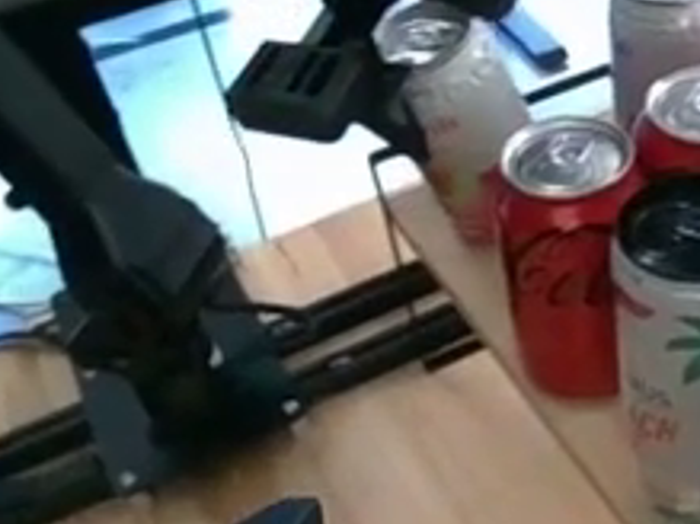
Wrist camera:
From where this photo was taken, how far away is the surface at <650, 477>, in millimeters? 380 mm
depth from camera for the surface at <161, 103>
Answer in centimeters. 267.6 cm
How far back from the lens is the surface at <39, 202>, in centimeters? 59.4 cm
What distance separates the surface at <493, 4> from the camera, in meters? 0.431 m
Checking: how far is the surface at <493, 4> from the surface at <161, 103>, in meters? 2.311 m
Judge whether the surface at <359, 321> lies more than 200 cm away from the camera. nope
